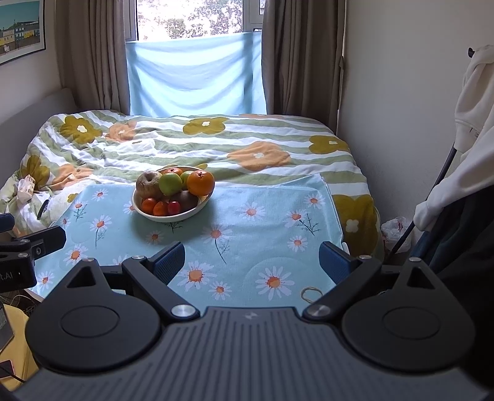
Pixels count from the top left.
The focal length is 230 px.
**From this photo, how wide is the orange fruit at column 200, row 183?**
2.4 inches

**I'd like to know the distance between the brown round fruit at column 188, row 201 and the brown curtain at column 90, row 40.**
68.2 inches

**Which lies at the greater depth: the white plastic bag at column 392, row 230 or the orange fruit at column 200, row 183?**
the white plastic bag

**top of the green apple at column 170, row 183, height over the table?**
3.0 inches

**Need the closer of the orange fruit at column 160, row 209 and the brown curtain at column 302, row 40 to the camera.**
the orange fruit

